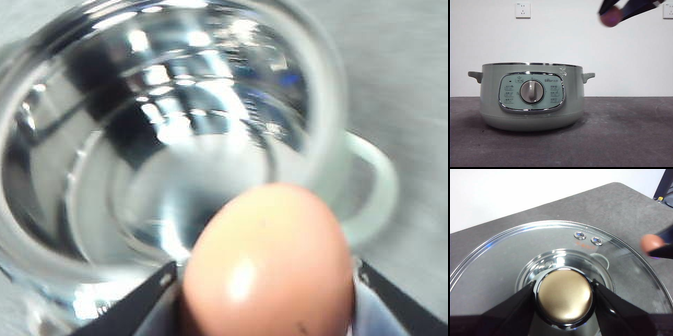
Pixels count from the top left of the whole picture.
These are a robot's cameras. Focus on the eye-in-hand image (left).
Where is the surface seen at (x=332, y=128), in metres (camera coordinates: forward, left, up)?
(0.275, -0.061, 0.023)

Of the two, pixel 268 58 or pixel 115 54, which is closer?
pixel 268 58

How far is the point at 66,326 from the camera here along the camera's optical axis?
293 mm

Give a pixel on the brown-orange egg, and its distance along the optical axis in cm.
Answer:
[268,294], 10.2 cm

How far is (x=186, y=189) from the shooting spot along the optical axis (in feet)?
1.328

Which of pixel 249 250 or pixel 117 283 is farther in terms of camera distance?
pixel 117 283

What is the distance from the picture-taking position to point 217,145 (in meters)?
0.420

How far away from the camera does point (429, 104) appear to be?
42.4 centimetres

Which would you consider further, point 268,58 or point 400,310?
point 268,58

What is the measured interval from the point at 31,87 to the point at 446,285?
1.085 feet

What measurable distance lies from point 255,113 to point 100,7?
0.140m

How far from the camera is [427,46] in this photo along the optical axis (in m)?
0.459

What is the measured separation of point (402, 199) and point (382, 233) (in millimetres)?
34

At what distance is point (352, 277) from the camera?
117mm

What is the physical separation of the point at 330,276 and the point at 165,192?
0.309 m

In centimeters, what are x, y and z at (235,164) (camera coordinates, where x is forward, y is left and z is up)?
(40.4, -0.9, 0.3)

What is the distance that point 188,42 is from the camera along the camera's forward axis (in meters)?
0.387

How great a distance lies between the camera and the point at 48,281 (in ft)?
0.852
